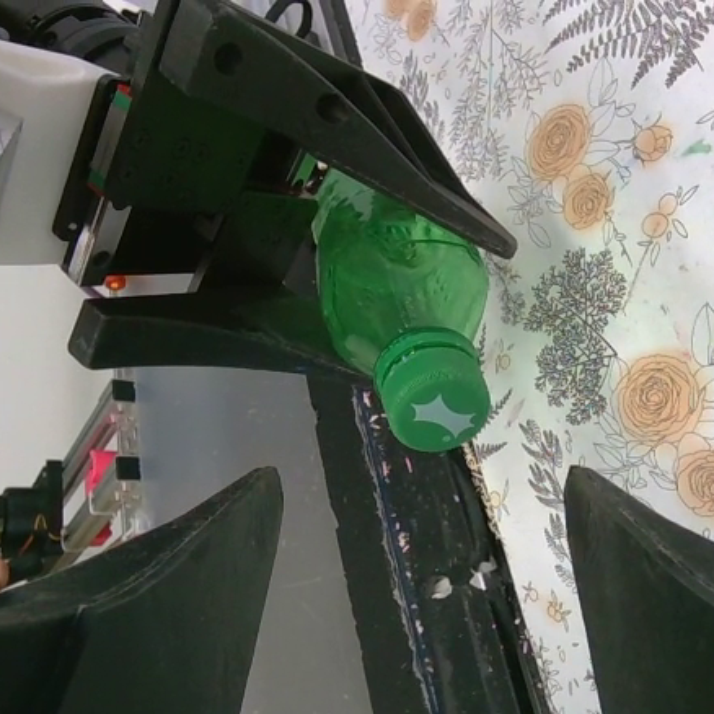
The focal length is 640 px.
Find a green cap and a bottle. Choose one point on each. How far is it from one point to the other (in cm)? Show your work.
Green cap: pixel (431, 382), depth ≈ 17.3 cm
Bottle: pixel (405, 284), depth ≈ 20.0 cm
Difference across the image ≈ 3.2 cm
Depth difference = 20.0 − 17.3 = 2.7 cm
Total distance = √(difference across the image² + depth difference²) = √(3.2² + 2.7²) = 4.2 cm
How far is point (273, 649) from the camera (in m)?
0.495
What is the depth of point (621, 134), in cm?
30.1
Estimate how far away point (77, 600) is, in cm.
7.3
